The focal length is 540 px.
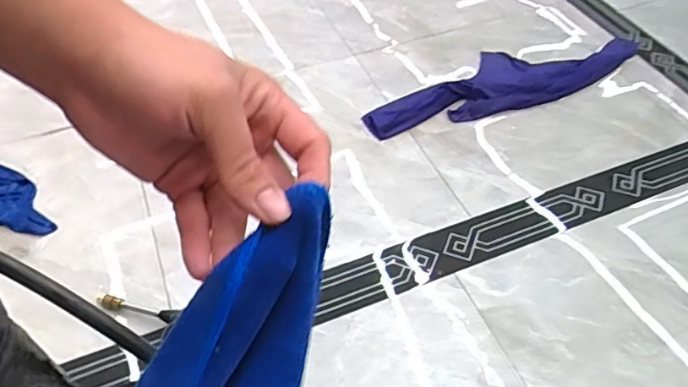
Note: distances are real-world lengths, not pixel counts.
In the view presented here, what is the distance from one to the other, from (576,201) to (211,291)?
1000 millimetres

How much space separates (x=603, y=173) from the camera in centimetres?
111.7

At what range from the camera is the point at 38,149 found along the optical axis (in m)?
1.196

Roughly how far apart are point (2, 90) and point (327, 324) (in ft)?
3.342

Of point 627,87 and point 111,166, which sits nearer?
point 111,166

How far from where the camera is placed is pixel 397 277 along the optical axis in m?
0.980

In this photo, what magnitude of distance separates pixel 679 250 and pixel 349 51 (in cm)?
88.5

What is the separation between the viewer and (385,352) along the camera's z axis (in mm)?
886

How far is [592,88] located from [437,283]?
694 mm

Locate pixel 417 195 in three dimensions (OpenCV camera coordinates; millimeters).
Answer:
(150, 4, 1098)

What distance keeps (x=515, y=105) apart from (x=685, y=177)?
15.21 inches

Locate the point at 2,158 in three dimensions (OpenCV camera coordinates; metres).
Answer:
(-0.738, -0.076, 1.158)

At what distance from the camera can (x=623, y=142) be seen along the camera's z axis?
3.929ft

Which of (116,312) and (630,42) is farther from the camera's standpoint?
(630,42)

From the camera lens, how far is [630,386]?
0.849 metres

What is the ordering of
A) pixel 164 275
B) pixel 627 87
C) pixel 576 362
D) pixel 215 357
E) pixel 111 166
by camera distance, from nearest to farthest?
pixel 215 357
pixel 576 362
pixel 164 275
pixel 111 166
pixel 627 87

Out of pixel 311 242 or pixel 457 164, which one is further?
pixel 457 164

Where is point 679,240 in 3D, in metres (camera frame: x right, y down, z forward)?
(0.652, 0.091, 1.044)

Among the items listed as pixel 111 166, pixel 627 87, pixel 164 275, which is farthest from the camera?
pixel 627 87

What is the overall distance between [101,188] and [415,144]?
0.677 meters

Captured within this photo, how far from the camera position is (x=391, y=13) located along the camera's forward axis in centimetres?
151.9

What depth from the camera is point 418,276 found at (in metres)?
0.980

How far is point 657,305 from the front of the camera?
3.065ft
